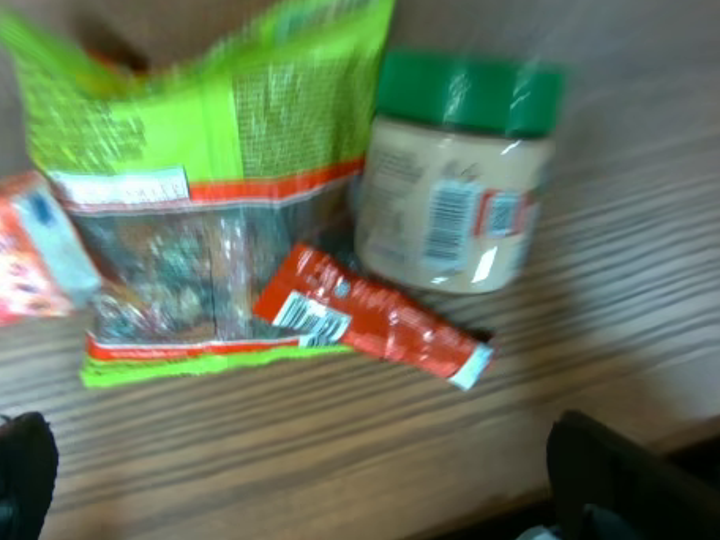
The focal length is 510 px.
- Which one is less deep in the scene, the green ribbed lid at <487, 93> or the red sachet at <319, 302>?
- The green ribbed lid.
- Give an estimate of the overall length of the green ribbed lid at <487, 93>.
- Approx. 61mm.
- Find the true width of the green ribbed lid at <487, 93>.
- Approx. 22mm.
